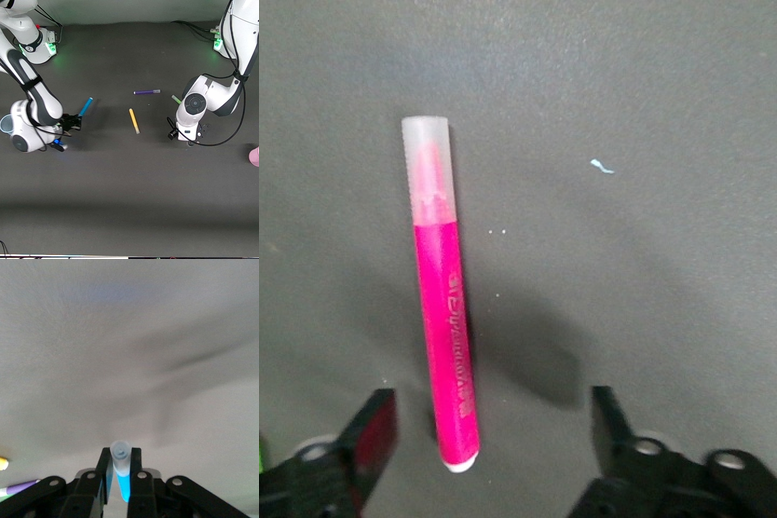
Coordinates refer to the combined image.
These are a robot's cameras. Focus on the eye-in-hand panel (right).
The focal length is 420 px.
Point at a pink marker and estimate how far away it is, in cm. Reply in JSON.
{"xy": [439, 313], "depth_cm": 14.9}
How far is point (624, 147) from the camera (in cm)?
14.3
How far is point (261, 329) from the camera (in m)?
0.17
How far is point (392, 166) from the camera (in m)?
0.15
